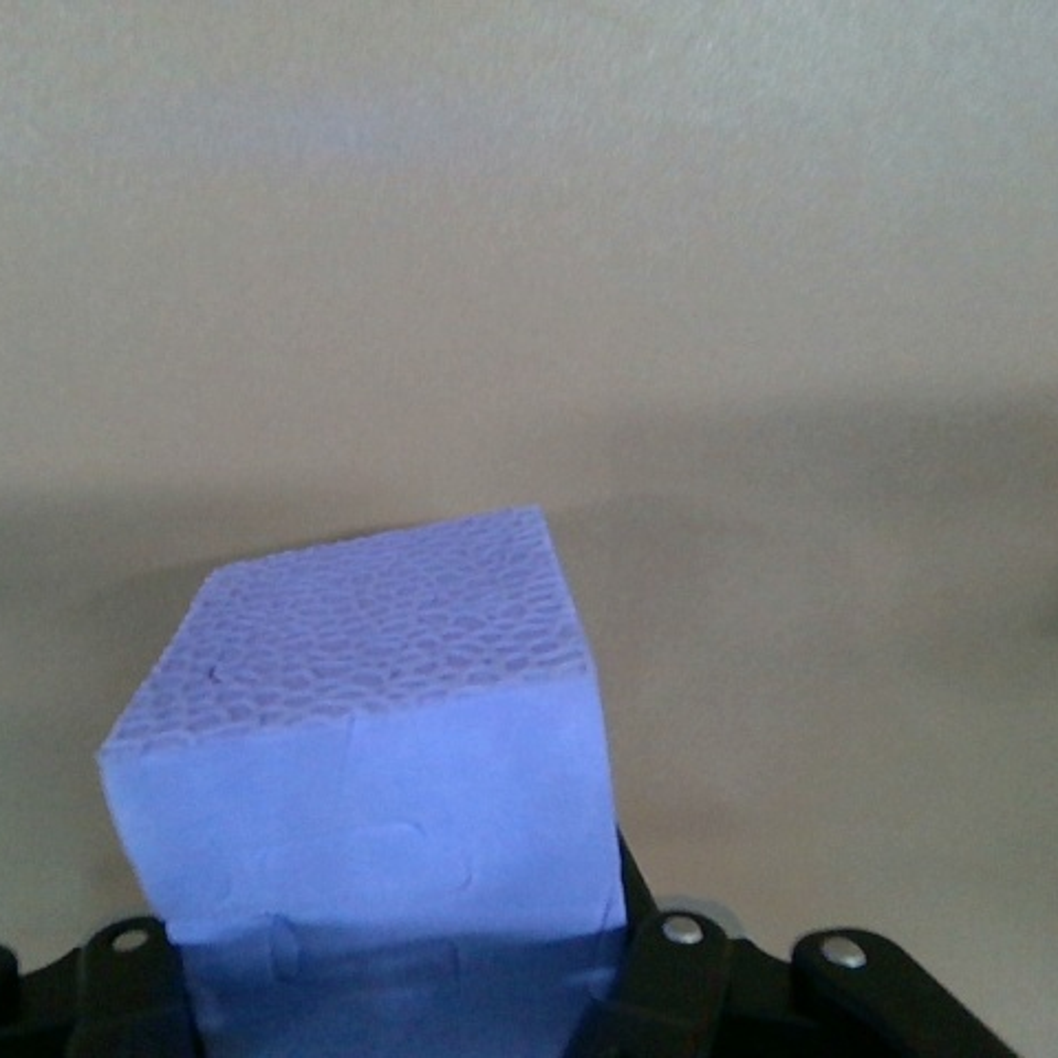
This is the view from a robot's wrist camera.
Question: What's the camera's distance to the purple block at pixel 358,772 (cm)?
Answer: 10cm

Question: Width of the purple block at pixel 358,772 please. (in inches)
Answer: 2in

